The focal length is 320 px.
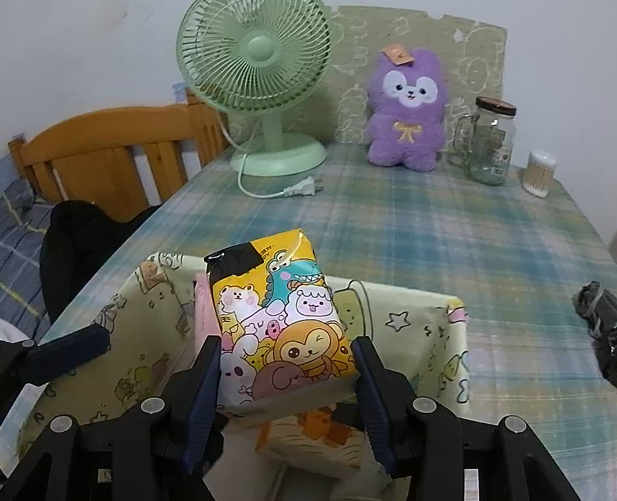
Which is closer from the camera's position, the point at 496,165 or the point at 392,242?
the point at 392,242

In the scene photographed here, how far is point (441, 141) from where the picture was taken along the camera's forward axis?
0.487 metres

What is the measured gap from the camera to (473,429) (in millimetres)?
69

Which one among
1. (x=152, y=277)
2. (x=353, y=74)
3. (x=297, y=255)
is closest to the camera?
(x=297, y=255)

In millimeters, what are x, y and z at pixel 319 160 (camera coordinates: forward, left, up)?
(536, -20, 155)

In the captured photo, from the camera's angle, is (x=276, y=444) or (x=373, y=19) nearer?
(x=276, y=444)

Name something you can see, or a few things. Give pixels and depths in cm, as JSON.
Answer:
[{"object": "similar orange pack", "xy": [311, 435], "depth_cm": 14.4}, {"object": "yellow cartoon tissue pack", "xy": [280, 322], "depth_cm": 11.1}, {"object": "plaid-covered bench", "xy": [471, 229], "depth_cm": 37.3}, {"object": "purple plush toy", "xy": [409, 110], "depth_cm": 45.9}, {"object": "green fan", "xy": [259, 59], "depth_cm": 35.4}]

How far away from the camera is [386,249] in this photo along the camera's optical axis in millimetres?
346

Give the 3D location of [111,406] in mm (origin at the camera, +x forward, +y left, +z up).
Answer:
(146, 117, -93)

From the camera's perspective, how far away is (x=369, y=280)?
308 millimetres

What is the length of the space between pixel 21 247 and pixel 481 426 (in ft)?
3.448

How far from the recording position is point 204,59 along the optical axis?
0.351 m

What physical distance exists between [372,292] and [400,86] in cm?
42.9

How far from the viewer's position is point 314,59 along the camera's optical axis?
384mm

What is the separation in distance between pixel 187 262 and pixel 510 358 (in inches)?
10.58

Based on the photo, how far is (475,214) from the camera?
40.0cm

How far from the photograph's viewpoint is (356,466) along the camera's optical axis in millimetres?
139

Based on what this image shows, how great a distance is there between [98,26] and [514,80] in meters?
0.931
